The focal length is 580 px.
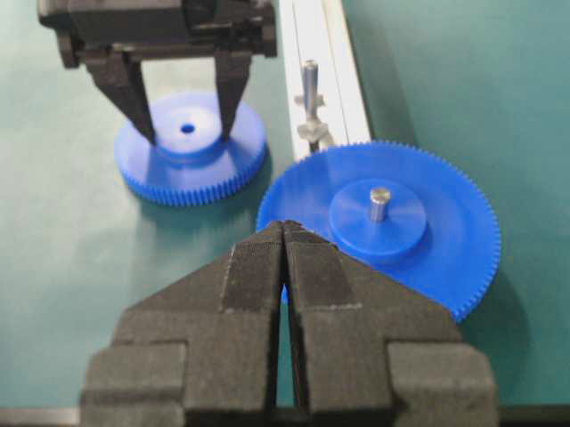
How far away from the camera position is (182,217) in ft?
1.454

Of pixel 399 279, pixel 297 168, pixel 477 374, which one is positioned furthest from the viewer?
pixel 297 168

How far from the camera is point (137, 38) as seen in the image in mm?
312

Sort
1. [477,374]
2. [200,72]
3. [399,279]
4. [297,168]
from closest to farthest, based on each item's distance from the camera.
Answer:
1. [477,374]
2. [399,279]
3. [297,168]
4. [200,72]

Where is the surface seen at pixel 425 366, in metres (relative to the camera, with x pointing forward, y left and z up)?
(0.079, -0.020, -0.020)

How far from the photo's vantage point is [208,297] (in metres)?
0.101

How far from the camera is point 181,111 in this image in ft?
1.553

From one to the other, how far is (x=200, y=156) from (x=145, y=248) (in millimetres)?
83

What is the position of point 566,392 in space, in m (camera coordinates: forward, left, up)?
(0.346, -0.171, -0.102)

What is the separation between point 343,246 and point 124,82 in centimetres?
17.7

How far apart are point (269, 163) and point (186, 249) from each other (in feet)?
0.339

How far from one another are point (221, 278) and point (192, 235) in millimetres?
327

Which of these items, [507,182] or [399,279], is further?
[507,182]

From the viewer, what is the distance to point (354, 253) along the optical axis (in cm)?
35.1

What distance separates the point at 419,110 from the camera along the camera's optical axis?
0.505 m

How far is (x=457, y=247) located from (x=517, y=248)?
82 mm

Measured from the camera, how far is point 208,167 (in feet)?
1.470

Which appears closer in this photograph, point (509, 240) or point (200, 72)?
point (509, 240)

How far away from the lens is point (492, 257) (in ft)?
1.144

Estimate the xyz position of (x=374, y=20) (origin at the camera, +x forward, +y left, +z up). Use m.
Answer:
(0.592, -0.095, 0.207)

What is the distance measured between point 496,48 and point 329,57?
16.5cm

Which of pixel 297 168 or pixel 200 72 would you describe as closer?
pixel 297 168

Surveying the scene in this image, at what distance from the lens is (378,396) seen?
0.077 m
